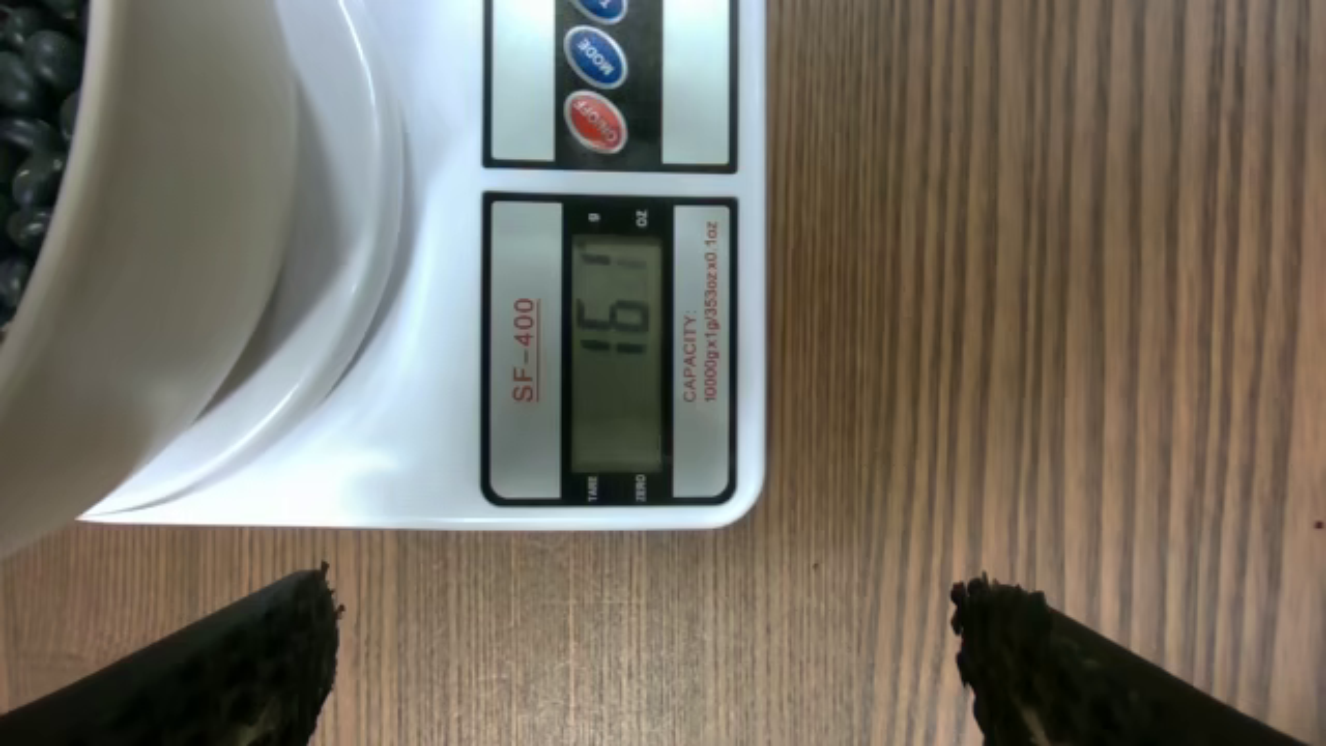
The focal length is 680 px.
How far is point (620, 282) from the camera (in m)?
0.147
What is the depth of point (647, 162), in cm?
14.8
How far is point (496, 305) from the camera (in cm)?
14.5
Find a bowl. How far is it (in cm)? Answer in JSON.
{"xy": [158, 266], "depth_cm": 7.9}
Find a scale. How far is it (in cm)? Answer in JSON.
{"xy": [500, 374], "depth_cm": 14.6}
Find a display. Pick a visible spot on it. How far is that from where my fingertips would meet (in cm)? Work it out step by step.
Where the fingertips would meet: pixel (659, 612), depth ≈ 9.5 cm
Display: pixel (614, 260), depth ≈ 14.7 cm
Ahead = object depth - fingertip depth = 14.7 - 9.5 = 5.2 cm
Right of the fingertips ≈ -1.0 cm
Down from the fingertips ≈ -5.9 cm
Total distance = √(ahead² + right² + down²) = √(5.2² + (-1.0)² + (-5.9)²) = 7.9 cm
